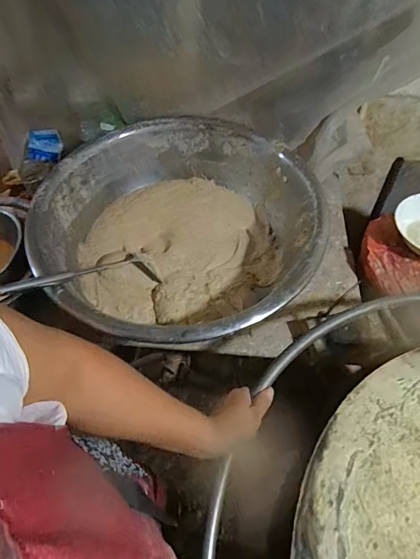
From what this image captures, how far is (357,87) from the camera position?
846mm

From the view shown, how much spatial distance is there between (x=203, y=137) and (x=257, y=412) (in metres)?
0.71

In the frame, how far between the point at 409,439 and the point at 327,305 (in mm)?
384

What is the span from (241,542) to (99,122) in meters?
1.24

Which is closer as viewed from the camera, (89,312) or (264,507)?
(89,312)

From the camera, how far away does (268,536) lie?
1.15 meters

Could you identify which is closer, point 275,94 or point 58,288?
point 58,288

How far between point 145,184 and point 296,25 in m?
0.51

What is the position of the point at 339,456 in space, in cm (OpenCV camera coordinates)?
(15.9, 21.6, 50.0)

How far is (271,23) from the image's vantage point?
768 millimetres

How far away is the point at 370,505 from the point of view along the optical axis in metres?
0.47

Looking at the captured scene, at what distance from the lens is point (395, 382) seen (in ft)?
1.81

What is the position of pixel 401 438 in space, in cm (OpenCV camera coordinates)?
(24.0, 19.9, 51.4)

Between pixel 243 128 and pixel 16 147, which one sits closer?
pixel 243 128

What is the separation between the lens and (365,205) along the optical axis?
1.18 metres

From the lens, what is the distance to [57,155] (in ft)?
3.67

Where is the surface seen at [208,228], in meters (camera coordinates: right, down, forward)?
(-0.004, -0.132, 0.969)

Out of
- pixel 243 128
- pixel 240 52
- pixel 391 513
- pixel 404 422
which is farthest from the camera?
pixel 243 128

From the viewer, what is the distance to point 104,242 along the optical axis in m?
0.93

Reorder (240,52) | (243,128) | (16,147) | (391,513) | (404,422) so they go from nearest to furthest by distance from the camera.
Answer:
(391,513) → (404,422) → (240,52) → (243,128) → (16,147)

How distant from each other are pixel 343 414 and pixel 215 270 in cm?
45.0

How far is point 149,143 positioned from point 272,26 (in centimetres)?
39.4

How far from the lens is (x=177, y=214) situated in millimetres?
988
